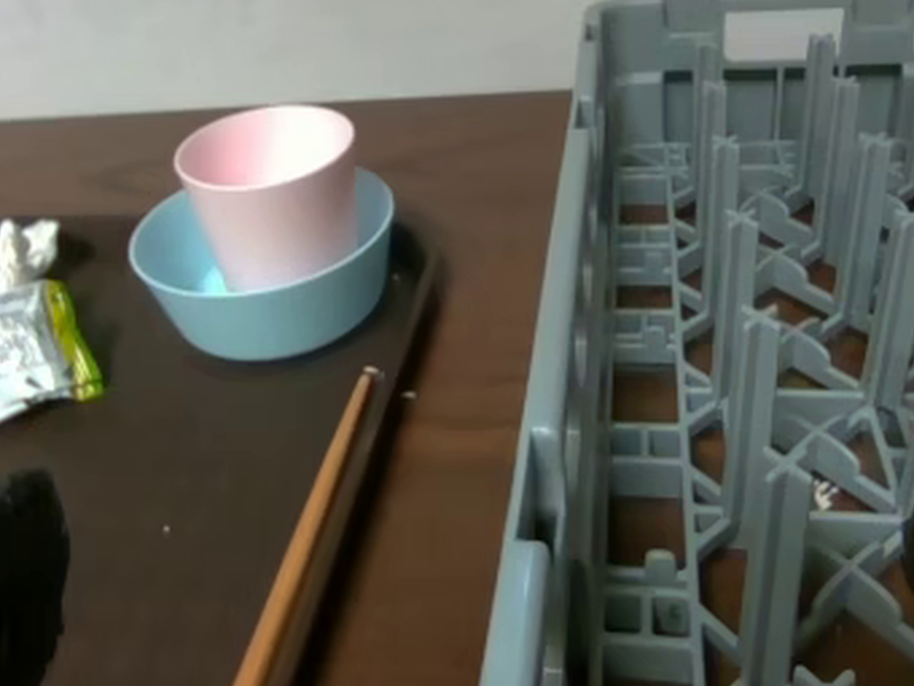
With 12 o'clock as straight ahead, which is closer to the direction of the light blue bowl at [264, 324] for a viewer at the camera looking where it looks: 3 o'clock or 9 o'clock?
=> 9 o'clock
Should an alarm that triggers when the pink cup is right of the gripper in the camera view stay silent?
=> yes
Moving the pink cup the least distance sideways to touch a side border, which border, left or right, would it touch?
=> left
